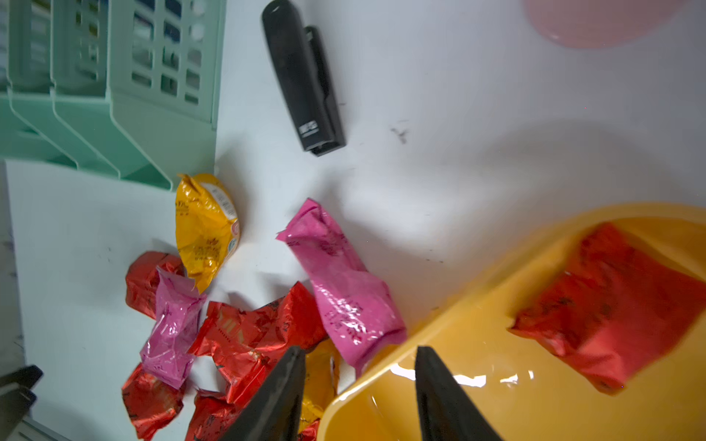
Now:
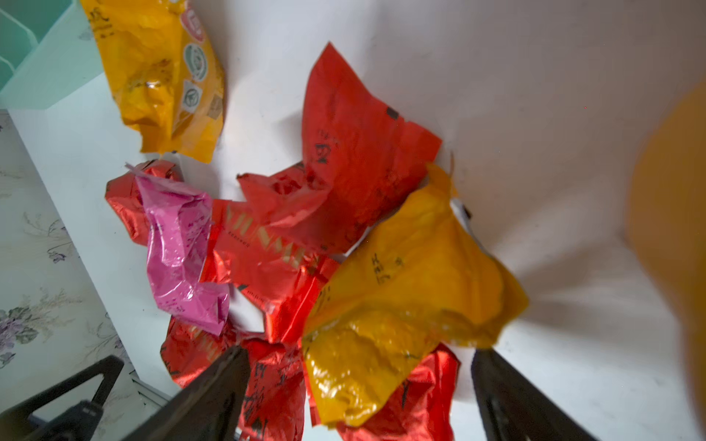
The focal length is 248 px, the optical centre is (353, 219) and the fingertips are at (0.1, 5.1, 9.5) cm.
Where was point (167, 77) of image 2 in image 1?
[216, 254]
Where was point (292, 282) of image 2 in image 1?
[251, 368]
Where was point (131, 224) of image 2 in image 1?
[134, 295]
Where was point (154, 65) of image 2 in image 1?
[209, 242]
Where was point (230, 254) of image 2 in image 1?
[216, 343]
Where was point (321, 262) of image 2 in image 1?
[270, 358]
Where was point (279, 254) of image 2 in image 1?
[247, 350]
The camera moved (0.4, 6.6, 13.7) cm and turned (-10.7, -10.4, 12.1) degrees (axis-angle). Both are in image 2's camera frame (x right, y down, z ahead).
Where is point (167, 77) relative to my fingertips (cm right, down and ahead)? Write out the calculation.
In image 1: (216, 254)
Lens distortion: small
Without the rotation = (216, 254) rotated by (10.7, 10.4, -12.1) degrees = (276, 228)
Parallax in y = 228 - 77 = 151 px
Pixels from centre = 228 - 219 = 9 px
Depth = (focal length * move down - pixels from centre * move ahead) / parallax = (248 * 6.6 - 9 * 13.7) / 151 = (1636.8 - 123.3) / 151 = 1513.5 / 151 = 10.0 cm
Right of the camera: about -7.5 cm
Down from the camera: about -5.3 cm
Offset = (right, down, depth) - fingertips = (-7.5, -5.3, 10.0) - (0.1, 5.1, 9.5) = (-7.6, -10.4, 0.5) cm
Between the fingers? no
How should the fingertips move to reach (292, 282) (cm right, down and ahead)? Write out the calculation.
In image 1: (251, 368)
Lens distortion: small, but non-square pixels can throw off triangulation
Depth: about 13.1 cm
Right of the camera: about -3.2 cm
Down from the camera: about 3.1 cm
Offset = (right, down, depth) - fingertips = (-3.2, 3.1, 13.1) - (0.1, 5.1, 9.5) = (-3.3, -2.0, 3.6) cm
Between the fingers? no
